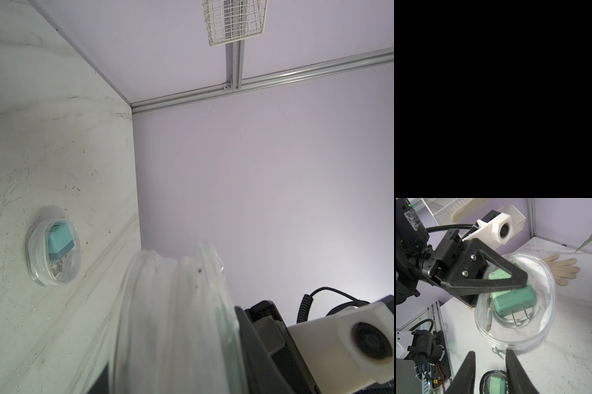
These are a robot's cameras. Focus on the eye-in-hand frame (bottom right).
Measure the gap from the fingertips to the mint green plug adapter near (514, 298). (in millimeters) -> 54 mm
